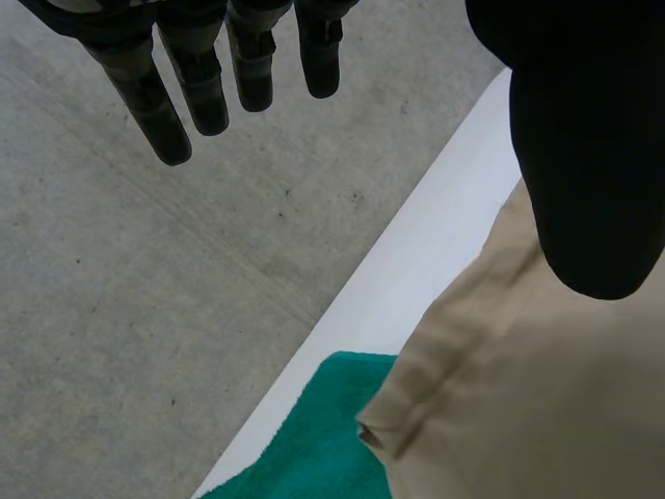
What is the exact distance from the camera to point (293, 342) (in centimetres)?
63.1

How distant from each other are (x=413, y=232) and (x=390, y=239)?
72 millimetres

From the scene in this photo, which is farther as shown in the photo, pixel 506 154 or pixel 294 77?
pixel 294 77

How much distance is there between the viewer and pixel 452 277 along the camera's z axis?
38.2 centimetres

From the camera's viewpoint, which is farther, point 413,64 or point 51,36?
point 413,64

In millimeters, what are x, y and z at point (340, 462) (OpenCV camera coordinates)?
(5, 142, 276)

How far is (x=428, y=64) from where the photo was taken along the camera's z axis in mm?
792

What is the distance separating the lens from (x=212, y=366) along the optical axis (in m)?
0.58

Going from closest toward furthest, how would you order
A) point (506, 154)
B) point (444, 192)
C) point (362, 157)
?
point (506, 154)
point (444, 192)
point (362, 157)

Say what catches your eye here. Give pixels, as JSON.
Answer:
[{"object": "khaki cloth", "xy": [540, 405]}]

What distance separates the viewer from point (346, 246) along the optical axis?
26.88 inches

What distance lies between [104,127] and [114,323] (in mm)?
276

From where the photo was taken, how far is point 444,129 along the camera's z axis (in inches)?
30.98

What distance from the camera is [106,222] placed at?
0.56 m

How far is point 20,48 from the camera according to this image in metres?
0.55

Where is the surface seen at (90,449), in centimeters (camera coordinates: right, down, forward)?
(-31.2, 25.3, 52.0)

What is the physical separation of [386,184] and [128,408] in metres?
0.53

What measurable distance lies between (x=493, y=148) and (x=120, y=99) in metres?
0.53
